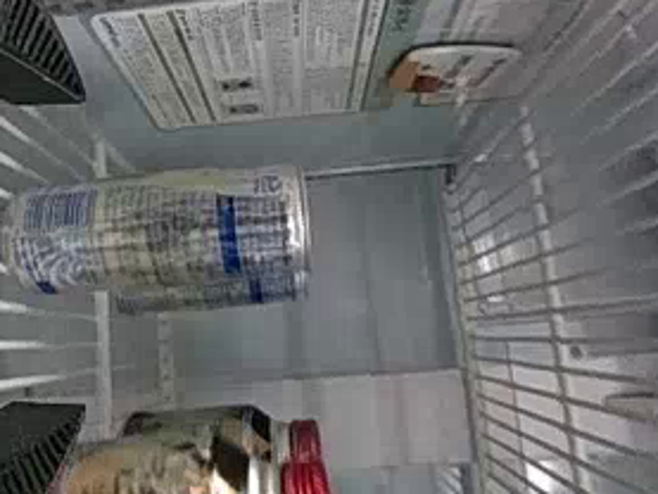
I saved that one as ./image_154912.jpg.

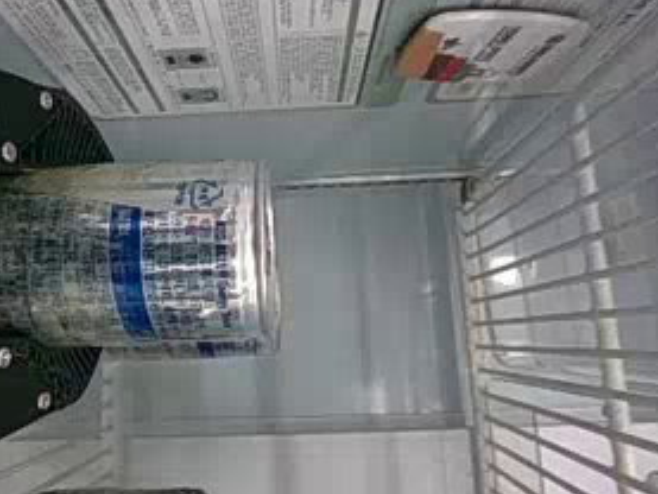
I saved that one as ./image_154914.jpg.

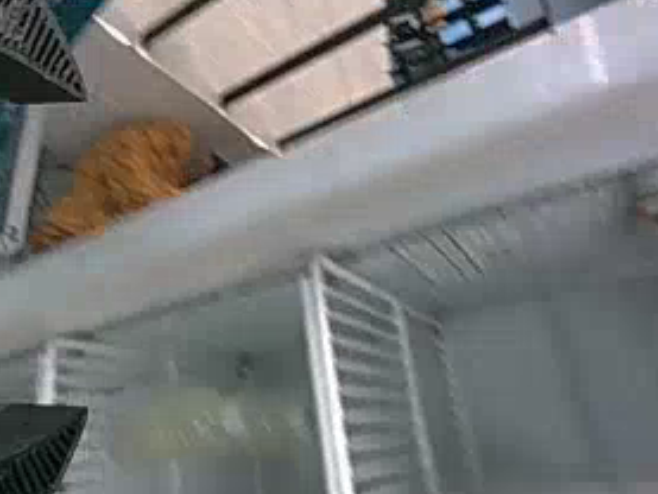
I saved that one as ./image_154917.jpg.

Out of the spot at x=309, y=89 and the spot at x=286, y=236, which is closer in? spot at x=286, y=236
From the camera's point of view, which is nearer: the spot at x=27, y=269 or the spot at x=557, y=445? spot at x=27, y=269
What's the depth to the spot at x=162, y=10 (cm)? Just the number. 126.8
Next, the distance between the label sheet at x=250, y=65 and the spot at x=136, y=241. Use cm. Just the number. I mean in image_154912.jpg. 13.0
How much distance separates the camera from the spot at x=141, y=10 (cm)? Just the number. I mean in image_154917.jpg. 118.7
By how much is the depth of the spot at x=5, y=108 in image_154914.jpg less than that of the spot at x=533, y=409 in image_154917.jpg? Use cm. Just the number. 45.2
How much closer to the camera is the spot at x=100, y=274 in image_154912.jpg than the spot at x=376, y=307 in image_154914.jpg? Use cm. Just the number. 19.9
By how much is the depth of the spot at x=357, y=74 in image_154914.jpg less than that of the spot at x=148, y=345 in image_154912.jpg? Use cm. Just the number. 20.5
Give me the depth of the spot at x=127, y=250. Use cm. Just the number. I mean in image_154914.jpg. 13.0
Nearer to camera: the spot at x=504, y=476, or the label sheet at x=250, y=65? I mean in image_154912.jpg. label sheet at x=250, y=65
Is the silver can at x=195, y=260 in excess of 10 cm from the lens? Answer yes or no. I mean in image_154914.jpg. yes
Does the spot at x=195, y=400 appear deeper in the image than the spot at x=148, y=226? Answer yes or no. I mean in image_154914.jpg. yes
